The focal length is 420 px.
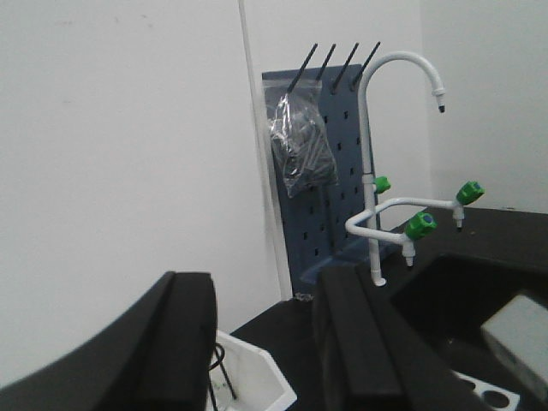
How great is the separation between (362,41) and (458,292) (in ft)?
2.496

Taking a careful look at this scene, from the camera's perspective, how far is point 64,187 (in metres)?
0.671

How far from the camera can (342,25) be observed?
1.159m

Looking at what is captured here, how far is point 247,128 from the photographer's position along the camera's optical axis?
0.942 metres

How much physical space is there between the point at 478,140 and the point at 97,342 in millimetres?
1587

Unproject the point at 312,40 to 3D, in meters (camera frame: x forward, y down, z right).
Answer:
(1.068, -0.373, 0.123)

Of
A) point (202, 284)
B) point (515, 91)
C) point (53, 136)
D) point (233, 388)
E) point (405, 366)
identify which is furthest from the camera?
point (515, 91)

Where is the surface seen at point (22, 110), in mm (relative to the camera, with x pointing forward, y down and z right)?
(624, -113, -354)

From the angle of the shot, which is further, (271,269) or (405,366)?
(271,269)

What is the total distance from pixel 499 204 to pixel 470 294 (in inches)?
18.65

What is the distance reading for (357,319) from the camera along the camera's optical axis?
9.7 cm

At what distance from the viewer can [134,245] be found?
760 millimetres

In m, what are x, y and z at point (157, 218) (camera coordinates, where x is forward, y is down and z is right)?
(0.791, 0.059, -0.198)

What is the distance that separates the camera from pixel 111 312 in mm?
736

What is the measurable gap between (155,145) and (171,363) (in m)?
0.727

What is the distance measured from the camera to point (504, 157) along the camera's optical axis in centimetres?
141.7

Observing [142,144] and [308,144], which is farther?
[308,144]

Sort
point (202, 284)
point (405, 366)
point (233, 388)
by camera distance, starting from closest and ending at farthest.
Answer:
1. point (405, 366)
2. point (202, 284)
3. point (233, 388)

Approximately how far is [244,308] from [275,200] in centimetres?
25.8

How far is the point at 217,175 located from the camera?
88.9 cm

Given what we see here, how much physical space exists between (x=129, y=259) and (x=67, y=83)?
1.027 feet

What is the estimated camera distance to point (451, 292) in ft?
3.874

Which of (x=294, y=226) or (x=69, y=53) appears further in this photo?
(x=294, y=226)
